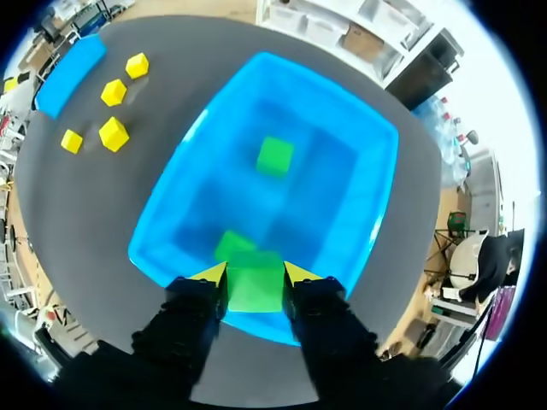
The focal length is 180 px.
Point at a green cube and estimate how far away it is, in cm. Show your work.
Location: (276, 151)
Opposite edges: (260, 152), (290, 162)
Size in pixels = √((290 − 260)² + (162 − 152)²) = 32 px
Actual size ≈ 2.9 cm
Depth = focal length × actual size / size in pixels = 180 × 2.9 / 32 = 16.3 cm
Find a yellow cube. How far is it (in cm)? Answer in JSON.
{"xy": [118, 132], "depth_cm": 16.3}
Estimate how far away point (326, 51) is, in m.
0.23
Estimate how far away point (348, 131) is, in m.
0.18
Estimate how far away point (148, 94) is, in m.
0.20
